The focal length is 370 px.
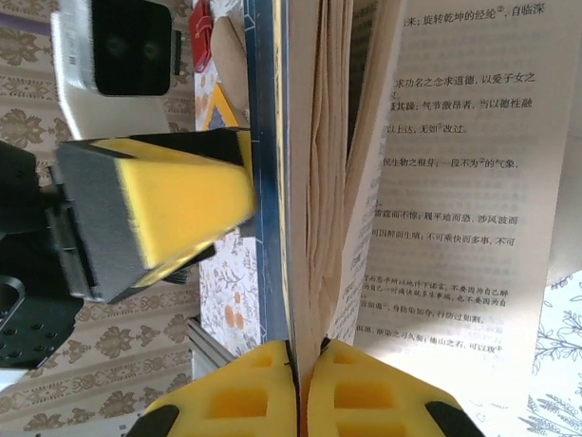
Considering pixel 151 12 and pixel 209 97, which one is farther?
pixel 209 97

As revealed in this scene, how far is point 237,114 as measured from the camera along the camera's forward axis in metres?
0.56

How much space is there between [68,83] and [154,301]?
27.86 inches

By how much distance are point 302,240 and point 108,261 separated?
82 millimetres

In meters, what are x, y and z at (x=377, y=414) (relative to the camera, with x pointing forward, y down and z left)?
(0.060, 0.032, -0.014)

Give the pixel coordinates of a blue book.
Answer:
(267, 134)

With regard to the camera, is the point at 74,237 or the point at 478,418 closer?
the point at 74,237

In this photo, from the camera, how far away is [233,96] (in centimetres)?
53.0

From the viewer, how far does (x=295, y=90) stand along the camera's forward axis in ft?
0.23

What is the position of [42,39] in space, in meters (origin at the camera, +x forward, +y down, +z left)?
(0.653, -0.316, 0.439)

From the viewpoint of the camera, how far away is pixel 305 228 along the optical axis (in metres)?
0.08

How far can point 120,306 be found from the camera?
76.5 centimetres

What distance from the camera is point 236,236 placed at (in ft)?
2.01

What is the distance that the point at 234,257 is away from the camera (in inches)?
24.77

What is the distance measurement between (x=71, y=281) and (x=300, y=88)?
0.14 metres

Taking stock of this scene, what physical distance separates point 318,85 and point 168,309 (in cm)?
83.1

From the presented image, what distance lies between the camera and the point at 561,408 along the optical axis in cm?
23.3

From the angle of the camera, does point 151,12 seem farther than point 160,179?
Yes
